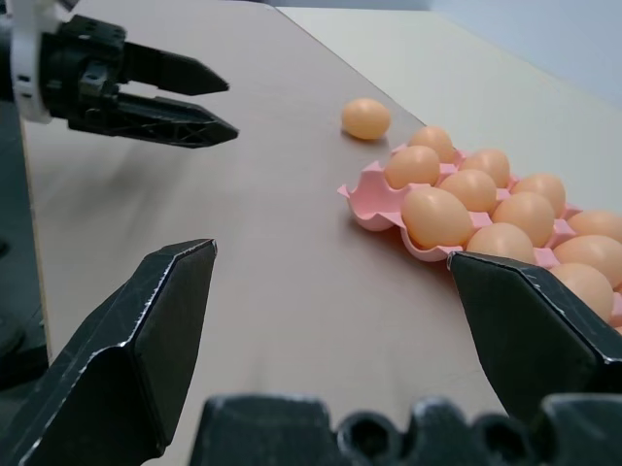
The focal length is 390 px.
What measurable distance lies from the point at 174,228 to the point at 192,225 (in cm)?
1.3

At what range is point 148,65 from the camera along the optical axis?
26.8cm

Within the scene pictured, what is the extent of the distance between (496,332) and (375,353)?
5.86 inches

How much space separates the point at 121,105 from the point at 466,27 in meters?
0.748

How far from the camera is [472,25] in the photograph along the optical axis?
0.730m

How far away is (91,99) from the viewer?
8.18 inches

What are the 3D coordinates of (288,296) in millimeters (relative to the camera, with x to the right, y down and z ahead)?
(-11, 41, 242)

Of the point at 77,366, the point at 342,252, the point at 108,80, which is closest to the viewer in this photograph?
the point at 77,366

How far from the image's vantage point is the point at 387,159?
0.383 metres

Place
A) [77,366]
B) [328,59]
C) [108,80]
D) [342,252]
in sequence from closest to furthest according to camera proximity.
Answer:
1. [77,366]
2. [108,80]
3. [342,252]
4. [328,59]

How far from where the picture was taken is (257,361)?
206 mm

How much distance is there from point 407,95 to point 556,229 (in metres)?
0.297

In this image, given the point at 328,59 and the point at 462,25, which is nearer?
the point at 328,59

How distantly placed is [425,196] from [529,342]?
198 millimetres

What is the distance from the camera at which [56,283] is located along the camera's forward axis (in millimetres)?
219

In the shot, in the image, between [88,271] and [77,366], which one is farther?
[88,271]

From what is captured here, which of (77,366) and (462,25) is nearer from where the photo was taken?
(77,366)

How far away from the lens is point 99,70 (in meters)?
0.210

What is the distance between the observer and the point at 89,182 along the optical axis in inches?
11.33

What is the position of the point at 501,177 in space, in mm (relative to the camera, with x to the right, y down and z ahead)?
(160, -45, 310)

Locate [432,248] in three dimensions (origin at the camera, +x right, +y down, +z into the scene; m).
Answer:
(0.084, 0.011, 0.255)

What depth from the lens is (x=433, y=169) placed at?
11.83 inches

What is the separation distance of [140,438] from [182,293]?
0.026 meters
